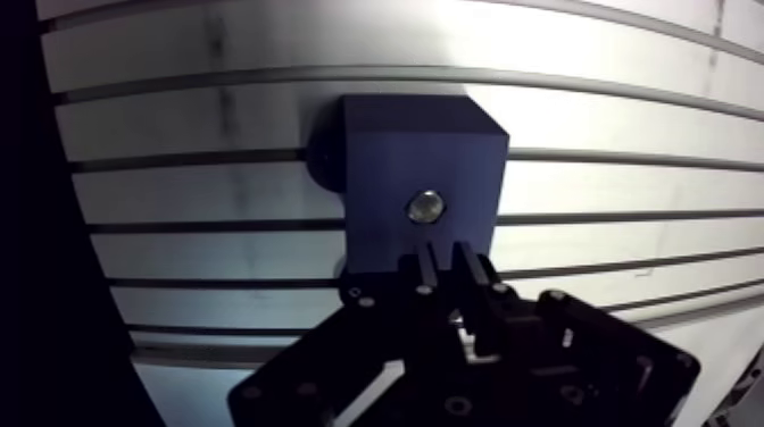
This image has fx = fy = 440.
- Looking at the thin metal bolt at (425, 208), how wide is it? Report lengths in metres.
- Around 0.017 m
